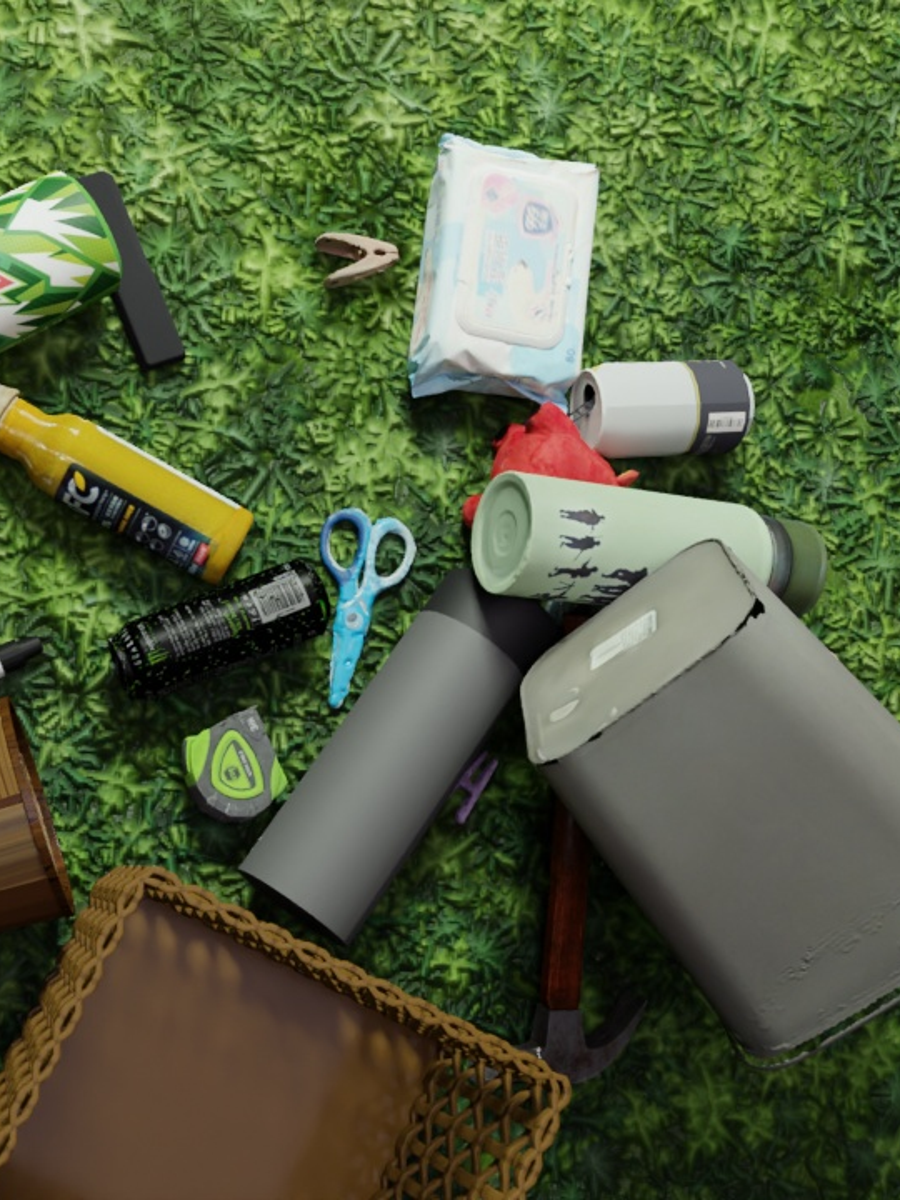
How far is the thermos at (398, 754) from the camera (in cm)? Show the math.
Edges: (504, 597), (293, 905)
Real span parallel to the image plane ≈ 23.5 cm
Span in pixels = √((504 - 293)² + (905 - 597)²) = 373 px
Focal length ≈ 1530 px
Depth = focal length · real span / span in pixels = 1530 · 23.5 / 373 = 96.4 cm
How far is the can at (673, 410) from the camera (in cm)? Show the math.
Edges: (568, 413), (754, 405)
Real span parallel to the image plane ≈ 12.8 cm
Span in pixels = √((754 - 568)² + (413 - 405)²) = 186 px
Depth = focal length · real span / span in pixels = 1530 · 12.8 / 186 = 105.3 cm
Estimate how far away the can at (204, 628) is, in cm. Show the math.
Edges: (113, 668), (325, 590)
Real span parallel to the image plane ≈ 14.2 cm
Span in pixels = √((325 - 113)² + (668 - 590)²) = 226 px
Depth = focal length · real span / span in pixels = 1530 · 14.2 / 226 = 96.1 cm
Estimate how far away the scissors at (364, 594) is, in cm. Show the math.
Edges: (334, 512), (343, 702)
Real span parallel to the image plane ≈ 12.6 cm
Span in pixels = √((343 - 334)² + (702 - 512)²) = 190 px
Depth = focal length · real span / span in pixels = 1530 · 12.6 / 190 = 101.5 cm
